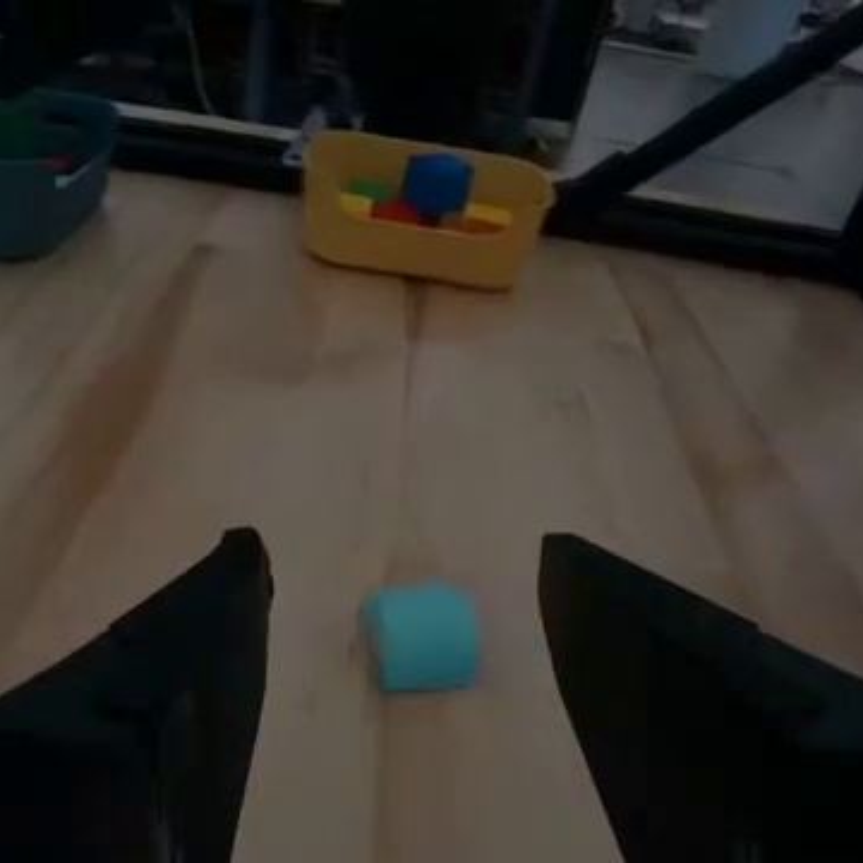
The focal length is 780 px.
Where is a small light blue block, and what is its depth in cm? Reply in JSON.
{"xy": [423, 619], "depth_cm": 23.7}
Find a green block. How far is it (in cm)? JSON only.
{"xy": [379, 192], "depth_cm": 52.7}
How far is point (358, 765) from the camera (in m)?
0.21
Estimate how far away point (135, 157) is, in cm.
58.5
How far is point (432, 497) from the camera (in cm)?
31.4
